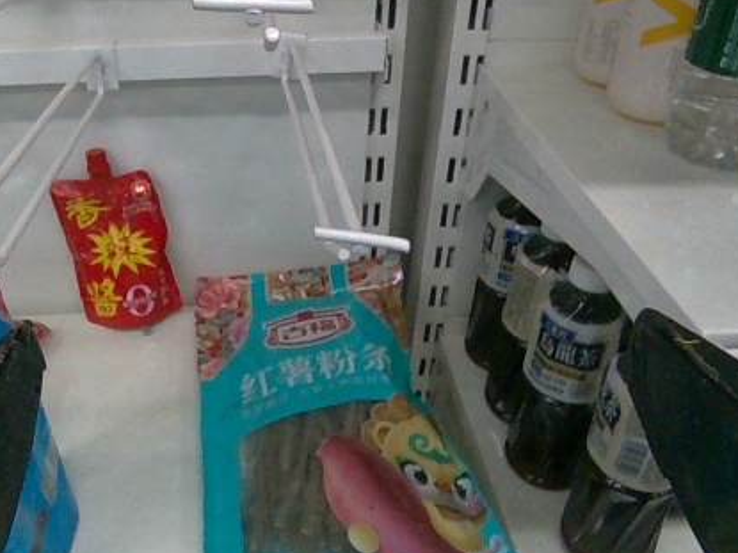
For someone standing opposite the camera and facing it, is the dark cola bottle at pixel (573, 347) to their left or right of the red pouch?
Answer: left
To move the red pouch toward the middle of the image, do I slide it right or left?
Answer: right
In an unaltered print of this photo, which half, right or left, should you tell a friend to check for the dark cola bottle at pixel (573, 347)?
Answer: right
